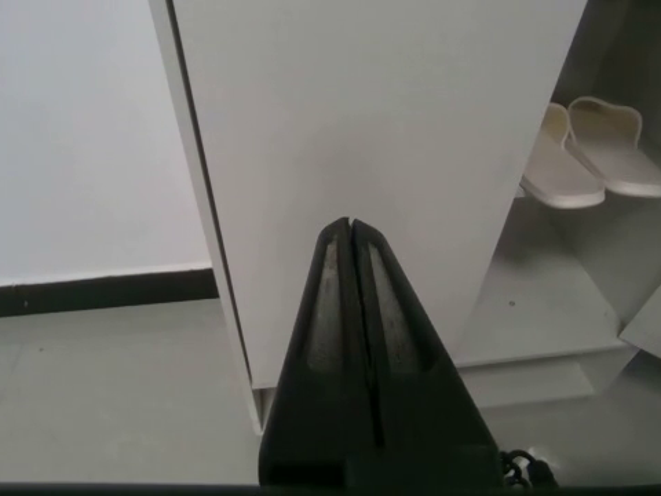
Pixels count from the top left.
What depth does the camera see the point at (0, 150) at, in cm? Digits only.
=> 59.2
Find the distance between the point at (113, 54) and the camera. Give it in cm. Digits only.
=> 53.1
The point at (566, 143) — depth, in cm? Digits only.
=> 51.7
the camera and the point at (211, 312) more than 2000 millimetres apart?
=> No
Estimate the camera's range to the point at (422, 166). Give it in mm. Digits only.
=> 349
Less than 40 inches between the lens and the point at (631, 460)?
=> Yes
